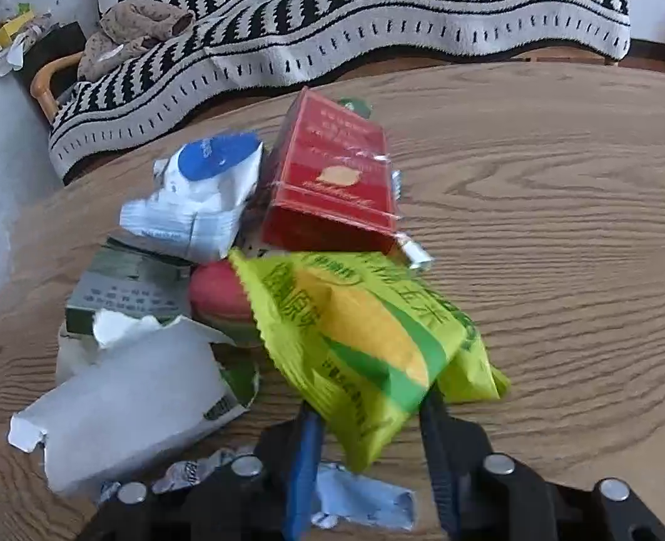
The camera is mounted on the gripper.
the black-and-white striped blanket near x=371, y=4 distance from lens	682mm.
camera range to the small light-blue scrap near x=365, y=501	113mm.
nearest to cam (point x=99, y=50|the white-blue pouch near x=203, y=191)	The white-blue pouch near x=203, y=191.
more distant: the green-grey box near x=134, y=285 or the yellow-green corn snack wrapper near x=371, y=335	The green-grey box.
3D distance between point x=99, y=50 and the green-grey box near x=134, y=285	1387mm.
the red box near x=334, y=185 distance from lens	161mm.
